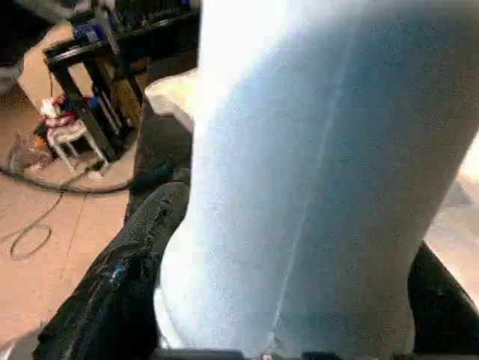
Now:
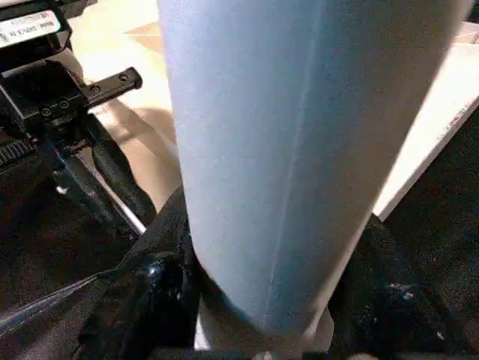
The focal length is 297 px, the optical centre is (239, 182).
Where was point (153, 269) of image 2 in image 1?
on the gripper
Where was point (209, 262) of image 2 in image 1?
moved
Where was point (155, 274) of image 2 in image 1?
on the gripper
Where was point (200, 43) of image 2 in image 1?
moved
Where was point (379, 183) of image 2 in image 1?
on the gripper
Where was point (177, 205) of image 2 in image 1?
on the gripper
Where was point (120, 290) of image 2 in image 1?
on the gripper
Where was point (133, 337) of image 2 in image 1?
on the gripper
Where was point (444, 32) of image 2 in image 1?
on the gripper
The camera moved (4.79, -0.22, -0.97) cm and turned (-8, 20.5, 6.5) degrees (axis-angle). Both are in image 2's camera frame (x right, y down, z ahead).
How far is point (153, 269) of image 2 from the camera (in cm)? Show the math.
In image 1: it moves with the camera, so can't triangulate
Depth by eye ~ 6.5 cm
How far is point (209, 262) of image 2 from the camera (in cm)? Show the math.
In image 1: it moved, so can't triangulate
Depth by eye ~ 7.0 cm
